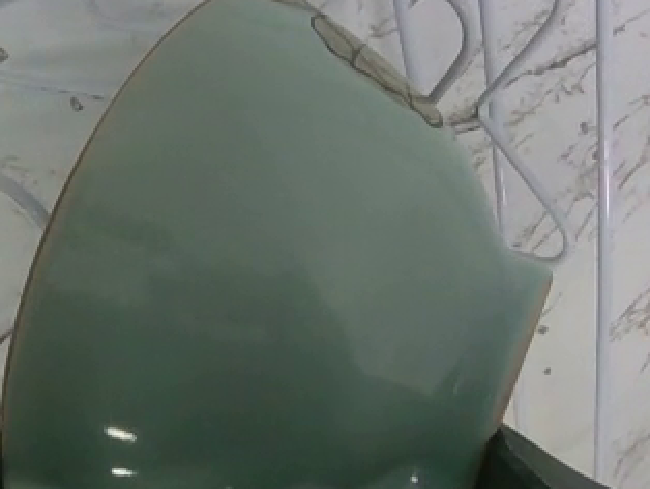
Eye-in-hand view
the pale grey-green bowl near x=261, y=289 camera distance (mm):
110
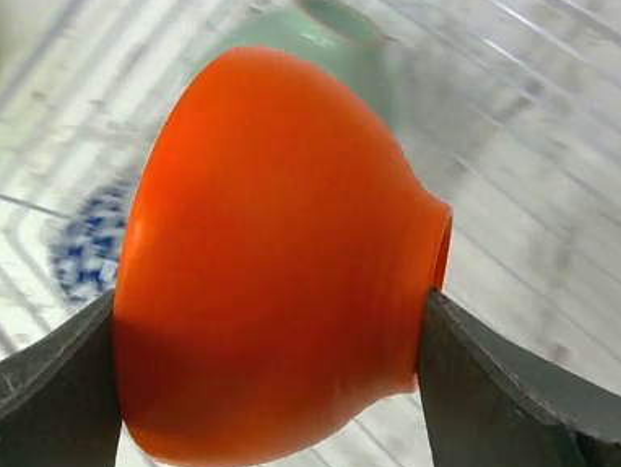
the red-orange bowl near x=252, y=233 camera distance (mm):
126
